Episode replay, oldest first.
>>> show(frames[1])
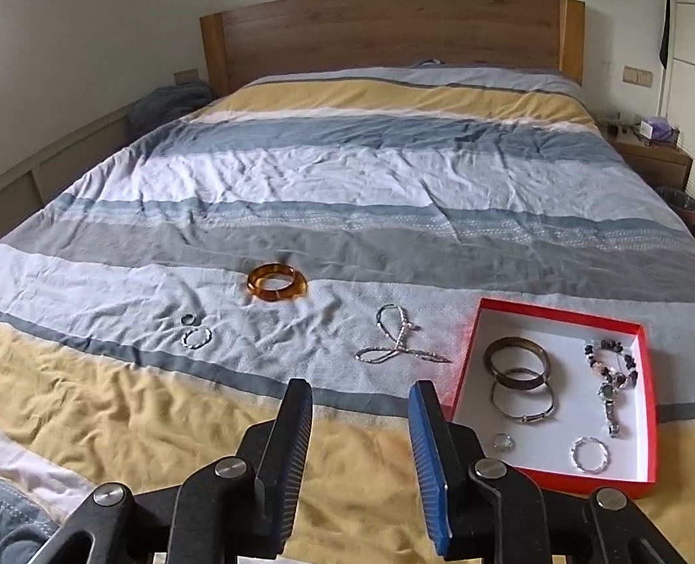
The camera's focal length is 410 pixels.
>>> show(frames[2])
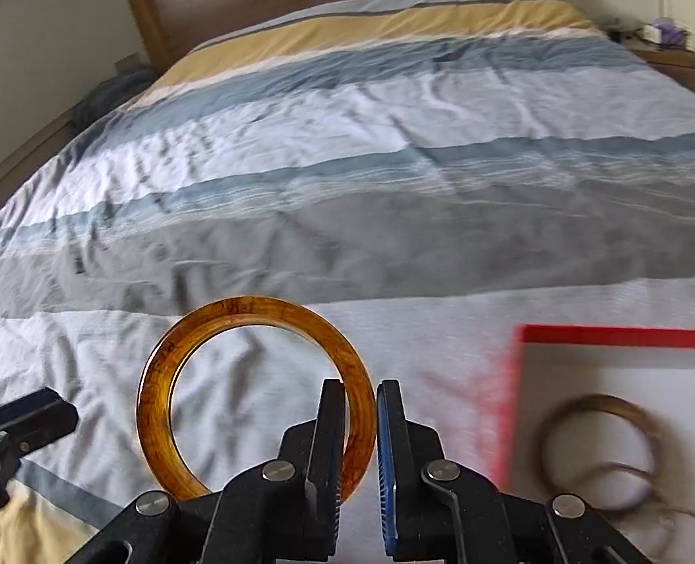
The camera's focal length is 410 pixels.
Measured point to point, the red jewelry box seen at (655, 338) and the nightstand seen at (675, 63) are 1.53 m apart.
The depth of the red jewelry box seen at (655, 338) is 0.18 m.
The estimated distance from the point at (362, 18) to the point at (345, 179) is 0.96 m.
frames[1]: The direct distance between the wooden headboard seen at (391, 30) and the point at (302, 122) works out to 0.76 m.
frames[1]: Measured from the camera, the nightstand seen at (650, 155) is 1.32 m away.
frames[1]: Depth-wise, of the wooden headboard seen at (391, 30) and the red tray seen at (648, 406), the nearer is the red tray.
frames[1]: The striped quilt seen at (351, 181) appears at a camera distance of 0.87 m.
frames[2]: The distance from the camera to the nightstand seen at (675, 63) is 0.96 m.
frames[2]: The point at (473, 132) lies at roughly 0.47 m from the camera.
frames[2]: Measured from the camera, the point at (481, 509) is 0.06 m away.
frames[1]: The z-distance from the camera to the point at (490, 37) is 1.50 m.
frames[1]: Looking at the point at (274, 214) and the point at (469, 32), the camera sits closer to the point at (274, 214).
